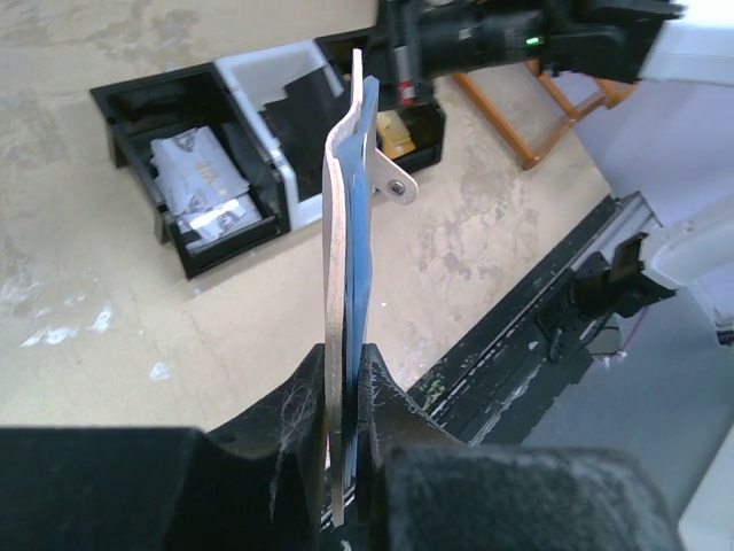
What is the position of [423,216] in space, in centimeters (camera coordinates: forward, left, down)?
(60.3, -6.9, -8.5)

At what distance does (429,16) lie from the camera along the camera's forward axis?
386 mm

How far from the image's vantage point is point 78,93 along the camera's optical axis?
1.495 ft

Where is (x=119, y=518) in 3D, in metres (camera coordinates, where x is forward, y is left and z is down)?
(0.029, 0.017, 0.016)

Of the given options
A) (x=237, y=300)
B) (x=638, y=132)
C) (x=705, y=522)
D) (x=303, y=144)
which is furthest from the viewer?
(x=638, y=132)

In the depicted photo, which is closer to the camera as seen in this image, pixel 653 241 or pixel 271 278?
pixel 271 278

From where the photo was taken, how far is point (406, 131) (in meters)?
0.612

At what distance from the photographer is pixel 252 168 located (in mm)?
464

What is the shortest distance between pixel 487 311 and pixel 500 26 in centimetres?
35.5

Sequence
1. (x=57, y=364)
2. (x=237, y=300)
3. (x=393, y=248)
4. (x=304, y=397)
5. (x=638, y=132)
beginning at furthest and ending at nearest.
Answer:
(x=638, y=132), (x=393, y=248), (x=237, y=300), (x=57, y=364), (x=304, y=397)

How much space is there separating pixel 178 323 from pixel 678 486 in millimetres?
741

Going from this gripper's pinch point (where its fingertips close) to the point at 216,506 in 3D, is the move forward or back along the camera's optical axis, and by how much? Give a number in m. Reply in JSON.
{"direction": "back", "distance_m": 0.112}

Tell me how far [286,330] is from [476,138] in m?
0.426

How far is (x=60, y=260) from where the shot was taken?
0.409 meters

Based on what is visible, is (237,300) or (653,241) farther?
(653,241)

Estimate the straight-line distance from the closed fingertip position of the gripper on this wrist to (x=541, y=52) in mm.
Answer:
341

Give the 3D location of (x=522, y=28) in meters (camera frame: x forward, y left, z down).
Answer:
(0.360, -0.122, -0.205)

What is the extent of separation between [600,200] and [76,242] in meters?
0.786

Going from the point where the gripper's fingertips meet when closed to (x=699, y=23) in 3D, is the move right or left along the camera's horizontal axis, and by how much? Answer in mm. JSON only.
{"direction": "right", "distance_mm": 239}

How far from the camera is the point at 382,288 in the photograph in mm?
547

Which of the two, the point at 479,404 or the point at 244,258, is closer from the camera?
the point at 244,258

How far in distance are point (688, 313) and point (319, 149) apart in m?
0.718

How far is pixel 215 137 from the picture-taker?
492 mm

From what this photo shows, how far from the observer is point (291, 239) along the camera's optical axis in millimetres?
512

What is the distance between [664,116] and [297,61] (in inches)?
24.15

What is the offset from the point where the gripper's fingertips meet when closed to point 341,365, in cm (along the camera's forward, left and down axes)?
(-4.1, -0.1, -0.4)

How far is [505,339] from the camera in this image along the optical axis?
23.89 inches
